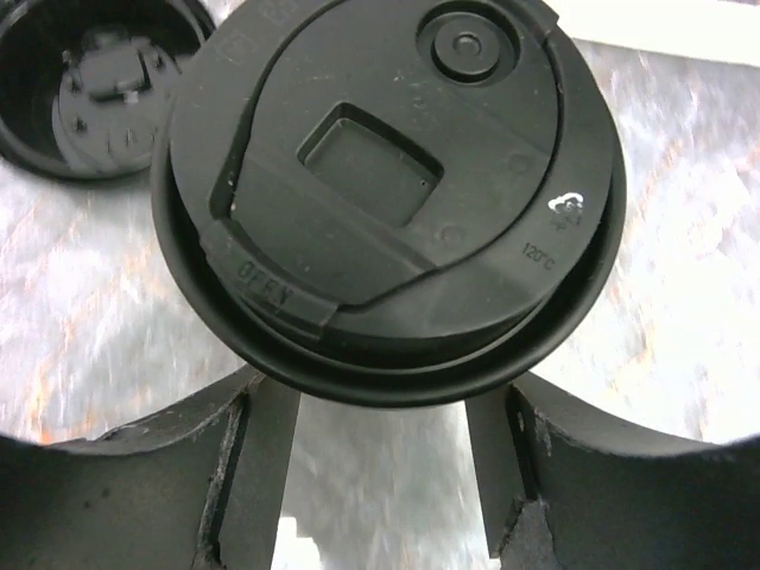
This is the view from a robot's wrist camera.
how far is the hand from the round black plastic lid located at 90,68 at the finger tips roughly 15.8 cm
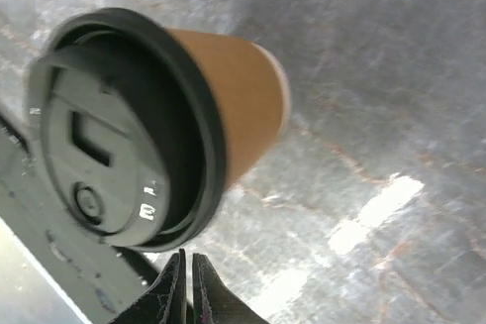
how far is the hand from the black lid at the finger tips roughly 5.4 cm
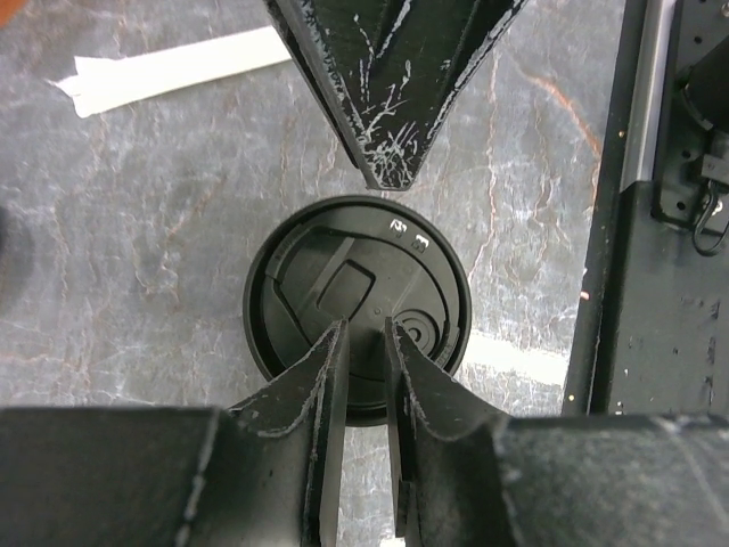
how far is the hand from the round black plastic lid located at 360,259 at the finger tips roughly 2.7 cm
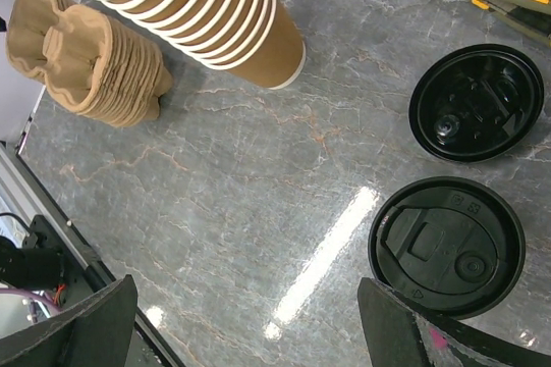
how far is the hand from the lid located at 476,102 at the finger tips roughly 27.1 cm
